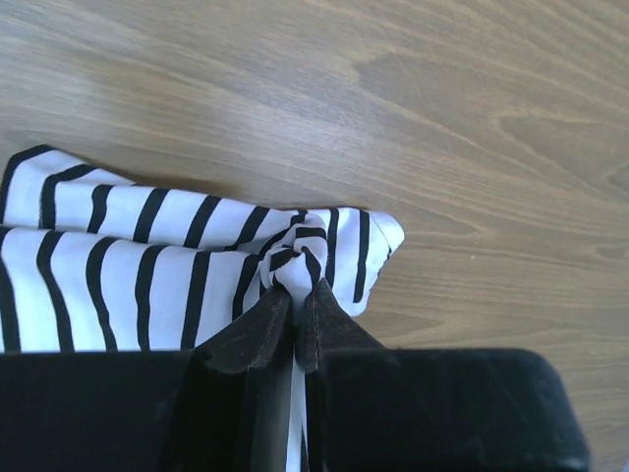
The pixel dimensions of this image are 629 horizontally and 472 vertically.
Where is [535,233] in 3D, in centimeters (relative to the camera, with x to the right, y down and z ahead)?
(16.6, -0.6, 29.0)

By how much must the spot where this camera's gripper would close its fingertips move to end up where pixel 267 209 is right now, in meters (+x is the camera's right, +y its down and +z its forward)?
(-0.019, -0.032, 0.044)

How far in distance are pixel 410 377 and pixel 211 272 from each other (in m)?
0.16

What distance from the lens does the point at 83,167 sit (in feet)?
0.53

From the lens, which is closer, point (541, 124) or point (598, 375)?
point (541, 124)

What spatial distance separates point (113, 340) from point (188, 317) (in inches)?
1.45

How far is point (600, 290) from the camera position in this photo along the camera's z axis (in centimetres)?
35.1

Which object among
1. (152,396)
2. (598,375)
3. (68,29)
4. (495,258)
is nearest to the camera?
(152,396)

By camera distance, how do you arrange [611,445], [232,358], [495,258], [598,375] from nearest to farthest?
[232,358] → [495,258] → [598,375] → [611,445]

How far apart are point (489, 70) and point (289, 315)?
7.95 inches

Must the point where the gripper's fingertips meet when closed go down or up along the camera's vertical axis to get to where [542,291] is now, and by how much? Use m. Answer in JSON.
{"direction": "down", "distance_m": 0.026}

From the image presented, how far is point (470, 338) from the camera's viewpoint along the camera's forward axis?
0.30 m

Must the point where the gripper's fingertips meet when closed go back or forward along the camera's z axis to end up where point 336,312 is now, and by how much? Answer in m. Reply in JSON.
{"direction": "back", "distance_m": 0.047}

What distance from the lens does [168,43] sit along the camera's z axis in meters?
0.16

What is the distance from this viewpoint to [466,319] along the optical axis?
0.961 feet

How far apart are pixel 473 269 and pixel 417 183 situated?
0.09 meters

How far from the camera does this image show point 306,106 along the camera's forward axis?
0.632ft

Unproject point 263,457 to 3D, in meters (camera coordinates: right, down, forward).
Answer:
(-0.010, 0.042, 0.074)

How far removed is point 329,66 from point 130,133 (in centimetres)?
9.9

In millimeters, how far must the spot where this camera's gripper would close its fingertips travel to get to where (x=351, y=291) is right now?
78

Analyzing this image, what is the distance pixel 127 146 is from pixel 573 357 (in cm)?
42.3

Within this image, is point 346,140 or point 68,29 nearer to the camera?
point 68,29

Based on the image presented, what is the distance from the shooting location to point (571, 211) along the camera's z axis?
0.30 metres

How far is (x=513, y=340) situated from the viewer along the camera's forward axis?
12.83 inches

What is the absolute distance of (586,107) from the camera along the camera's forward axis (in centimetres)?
26.7

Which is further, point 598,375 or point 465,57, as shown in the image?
point 598,375

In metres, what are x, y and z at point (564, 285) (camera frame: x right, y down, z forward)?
(0.213, 0.038, 0.328)
